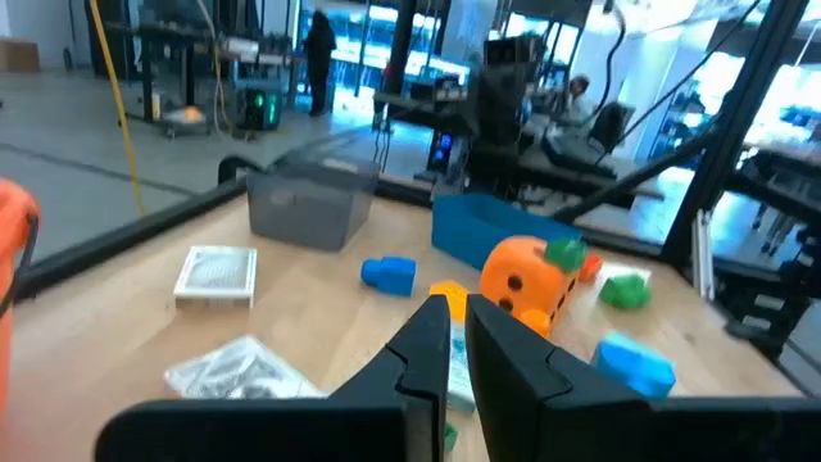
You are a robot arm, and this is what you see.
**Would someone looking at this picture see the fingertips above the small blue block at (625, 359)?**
Yes.

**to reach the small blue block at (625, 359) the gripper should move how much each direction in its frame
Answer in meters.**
right 0.177 / down 0.174 / forward 0.212

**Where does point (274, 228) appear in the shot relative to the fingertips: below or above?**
Above.

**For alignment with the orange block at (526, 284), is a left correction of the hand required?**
No.

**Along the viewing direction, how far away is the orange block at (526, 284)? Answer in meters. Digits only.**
0.410

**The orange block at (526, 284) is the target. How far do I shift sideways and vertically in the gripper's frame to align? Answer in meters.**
right 0.100 / down 0.130

